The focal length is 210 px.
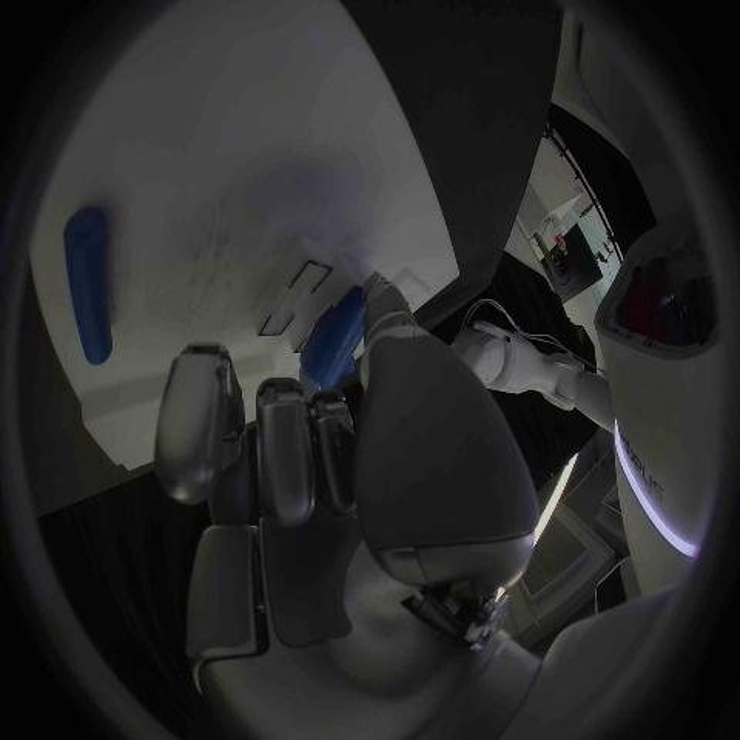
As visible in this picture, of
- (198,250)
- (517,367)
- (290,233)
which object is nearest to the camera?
(198,250)

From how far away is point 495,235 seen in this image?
0.248 metres

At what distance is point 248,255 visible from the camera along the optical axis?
0.261 ft

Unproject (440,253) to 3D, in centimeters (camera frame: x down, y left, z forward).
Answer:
(-10.2, -8.3, 20.6)

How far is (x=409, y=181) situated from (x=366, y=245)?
0.139ft

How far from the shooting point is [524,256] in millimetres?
1092

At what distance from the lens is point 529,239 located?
1093 millimetres

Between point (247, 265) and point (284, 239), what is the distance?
0.066 ft

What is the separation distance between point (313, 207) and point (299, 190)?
0.011 m

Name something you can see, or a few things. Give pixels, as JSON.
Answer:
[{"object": "white plate", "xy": [233, 154]}]

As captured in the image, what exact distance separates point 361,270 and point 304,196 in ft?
0.246

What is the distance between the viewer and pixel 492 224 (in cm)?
21.1

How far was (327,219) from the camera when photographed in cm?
8.9

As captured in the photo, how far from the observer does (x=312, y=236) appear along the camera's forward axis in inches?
3.65

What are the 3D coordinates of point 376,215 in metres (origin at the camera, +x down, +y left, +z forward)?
(-0.069, -0.007, 0.105)

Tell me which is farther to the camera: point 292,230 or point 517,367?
point 517,367

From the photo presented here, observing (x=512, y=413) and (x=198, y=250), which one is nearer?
(x=198, y=250)

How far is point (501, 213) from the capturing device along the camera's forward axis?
0.195 meters
